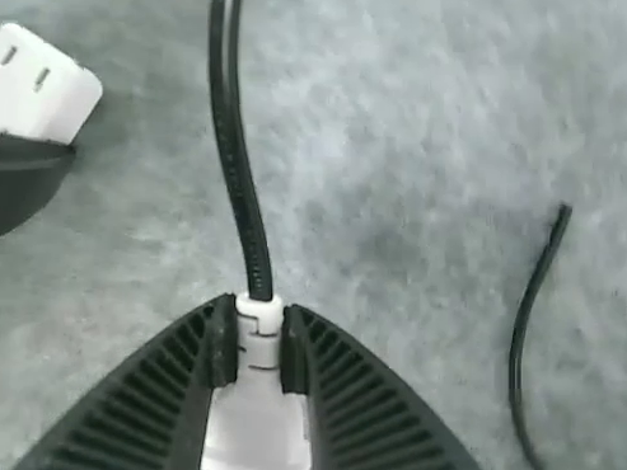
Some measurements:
Check: point (570, 377) nearer than 90mm to camera?
Answer: no
How far is point (439, 454) located from the two-prong plug at (254, 429)? Reply in plain English.
Answer: Estimated: 63mm.
I'd like the distance from the camera to point (532, 399). Reply in plain English.
Answer: It's 218mm away.
